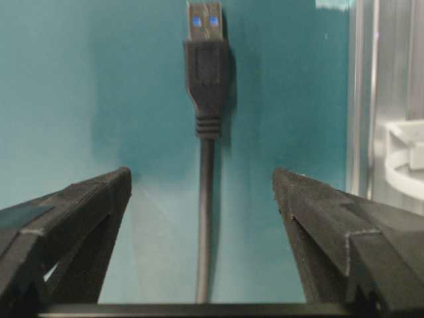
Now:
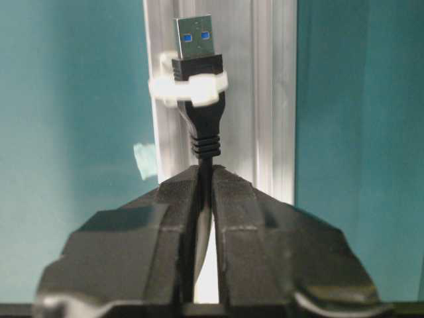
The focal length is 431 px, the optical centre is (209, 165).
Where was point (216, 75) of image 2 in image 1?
moved
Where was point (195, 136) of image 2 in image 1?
moved
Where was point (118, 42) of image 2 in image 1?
[303, 92]
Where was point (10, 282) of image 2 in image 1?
out of view
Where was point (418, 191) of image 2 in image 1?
out of view
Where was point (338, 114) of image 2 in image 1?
out of view
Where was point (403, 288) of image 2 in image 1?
out of view
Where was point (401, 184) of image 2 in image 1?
out of view
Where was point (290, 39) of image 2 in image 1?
out of view
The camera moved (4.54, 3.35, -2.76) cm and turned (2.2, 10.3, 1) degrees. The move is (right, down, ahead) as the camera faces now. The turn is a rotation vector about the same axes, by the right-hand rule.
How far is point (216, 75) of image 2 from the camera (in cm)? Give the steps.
In image 1: it moved, so can't triangulate
Depth by eye ≈ 15.4 cm
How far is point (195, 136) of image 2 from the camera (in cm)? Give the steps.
In image 1: it moved, so can't triangulate
Depth by eye ≈ 15.7 cm
